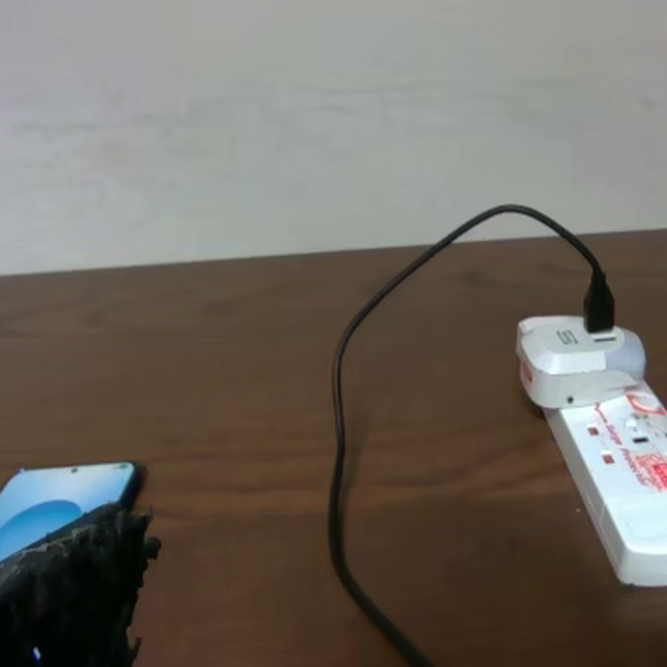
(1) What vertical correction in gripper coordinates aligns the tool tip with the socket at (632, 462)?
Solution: Down by 11.9 cm
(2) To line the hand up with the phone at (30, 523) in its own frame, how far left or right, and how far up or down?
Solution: Left by 20.6 cm / down by 15.0 cm
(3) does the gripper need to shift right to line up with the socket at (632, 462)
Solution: Yes
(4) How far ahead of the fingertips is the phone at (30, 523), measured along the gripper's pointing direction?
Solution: 16.9 cm
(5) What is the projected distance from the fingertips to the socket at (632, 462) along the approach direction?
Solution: 18.3 cm
